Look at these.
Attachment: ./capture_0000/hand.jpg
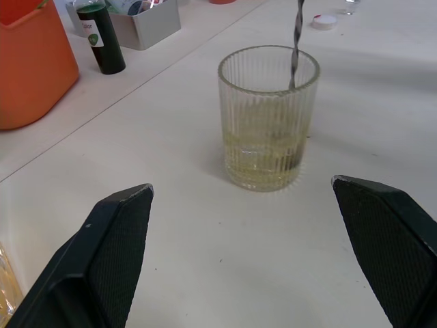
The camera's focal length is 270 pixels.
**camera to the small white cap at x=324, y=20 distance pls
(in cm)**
roughly 43.8 centimetres

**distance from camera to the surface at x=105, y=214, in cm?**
roughly 7.1 centimetres

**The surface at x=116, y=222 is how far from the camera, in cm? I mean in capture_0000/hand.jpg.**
roughly 6.9 centimetres

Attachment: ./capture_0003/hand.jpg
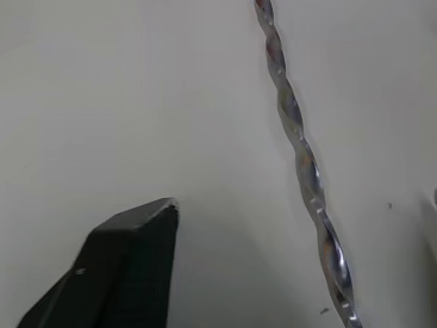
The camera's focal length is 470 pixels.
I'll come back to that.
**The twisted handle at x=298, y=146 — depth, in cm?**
roughly 11.9 centimetres

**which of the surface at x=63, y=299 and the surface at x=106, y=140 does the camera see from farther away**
the surface at x=106, y=140

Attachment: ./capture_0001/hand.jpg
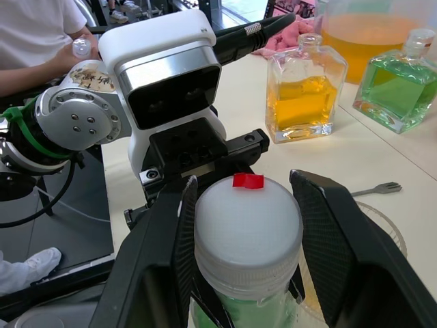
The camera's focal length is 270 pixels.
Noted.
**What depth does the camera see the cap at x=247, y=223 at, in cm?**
roughly 8.7 centimetres

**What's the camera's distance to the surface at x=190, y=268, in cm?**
roughly 8.0 centimetres

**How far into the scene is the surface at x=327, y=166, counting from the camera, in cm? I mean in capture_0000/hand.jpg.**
roughly 23.7 centimetres

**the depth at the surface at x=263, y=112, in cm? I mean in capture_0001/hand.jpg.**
roughly 45.6 centimetres

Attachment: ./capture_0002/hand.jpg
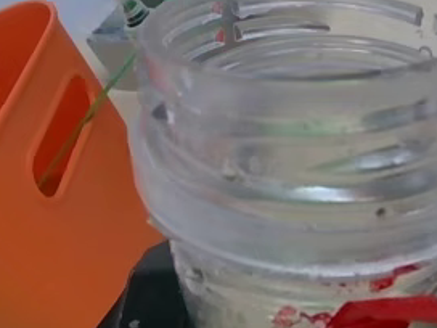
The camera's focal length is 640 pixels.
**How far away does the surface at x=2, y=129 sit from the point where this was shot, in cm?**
roughly 27.7 centimetres

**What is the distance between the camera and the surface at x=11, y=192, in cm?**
roughly 27.6 centimetres

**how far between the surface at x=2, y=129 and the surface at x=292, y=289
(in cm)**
roughly 24.1 centimetres

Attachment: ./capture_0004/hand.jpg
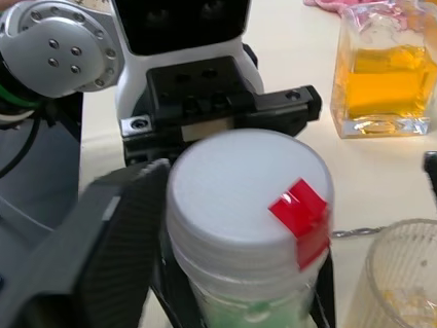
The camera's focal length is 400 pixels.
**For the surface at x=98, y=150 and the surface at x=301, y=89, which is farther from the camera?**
the surface at x=98, y=150

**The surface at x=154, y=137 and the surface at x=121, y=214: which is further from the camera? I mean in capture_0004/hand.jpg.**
the surface at x=154, y=137

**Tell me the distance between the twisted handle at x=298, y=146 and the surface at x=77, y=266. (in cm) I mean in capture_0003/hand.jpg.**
roughly 6.5 centimetres

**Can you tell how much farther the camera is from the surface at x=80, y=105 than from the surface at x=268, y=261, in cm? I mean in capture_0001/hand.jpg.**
roughly 12.6 centimetres

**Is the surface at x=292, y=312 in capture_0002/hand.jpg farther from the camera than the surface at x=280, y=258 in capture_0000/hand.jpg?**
no

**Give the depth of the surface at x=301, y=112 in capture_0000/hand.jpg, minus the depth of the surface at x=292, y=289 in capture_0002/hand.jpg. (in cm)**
13.2 centimetres

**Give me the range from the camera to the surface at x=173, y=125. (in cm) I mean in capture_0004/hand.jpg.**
roughly 14.1 centimetres

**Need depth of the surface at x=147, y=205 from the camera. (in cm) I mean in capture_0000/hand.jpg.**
roughly 9.6 centimetres

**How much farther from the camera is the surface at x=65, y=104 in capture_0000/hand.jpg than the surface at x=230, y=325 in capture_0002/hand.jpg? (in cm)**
29.1 centimetres

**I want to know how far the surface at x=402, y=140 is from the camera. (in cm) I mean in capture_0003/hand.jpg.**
roughly 11.9 centimetres

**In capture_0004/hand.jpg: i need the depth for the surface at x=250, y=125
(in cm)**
roughly 14.6 centimetres

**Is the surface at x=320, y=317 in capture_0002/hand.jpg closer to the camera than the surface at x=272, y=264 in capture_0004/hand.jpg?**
yes

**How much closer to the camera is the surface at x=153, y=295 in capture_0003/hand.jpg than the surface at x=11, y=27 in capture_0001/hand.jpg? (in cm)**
73.5 centimetres

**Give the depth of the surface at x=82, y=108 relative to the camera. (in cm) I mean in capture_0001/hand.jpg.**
roughly 20.5 centimetres

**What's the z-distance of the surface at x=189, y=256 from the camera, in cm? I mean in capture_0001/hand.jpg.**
roughly 7.9 centimetres

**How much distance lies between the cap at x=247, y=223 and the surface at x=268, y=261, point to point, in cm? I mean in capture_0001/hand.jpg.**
roughly 1.4 centimetres

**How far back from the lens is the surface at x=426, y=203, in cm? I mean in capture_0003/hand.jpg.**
roughly 10.8 centimetres

